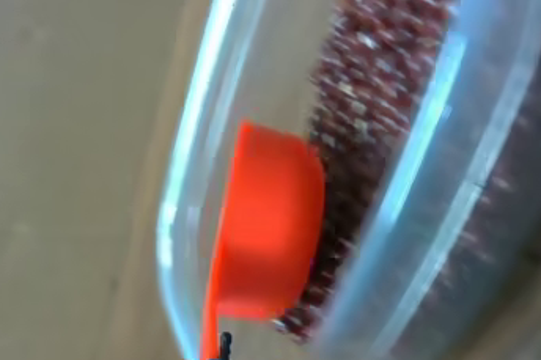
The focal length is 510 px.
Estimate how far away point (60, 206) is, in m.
0.508
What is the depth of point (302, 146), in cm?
16.0
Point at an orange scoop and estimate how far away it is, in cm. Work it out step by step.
Location: (274, 224)
Edges: (216, 240), (312, 259)
Size in the image = sqrt((312 - 216)^2 + (259 - 240)^2) = 98 px
Actual size: about 3.0 cm
Depth = focal length * actual size / size in the image = 510 * 3.0 / 98 = 15.6 cm
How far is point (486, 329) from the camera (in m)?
0.161
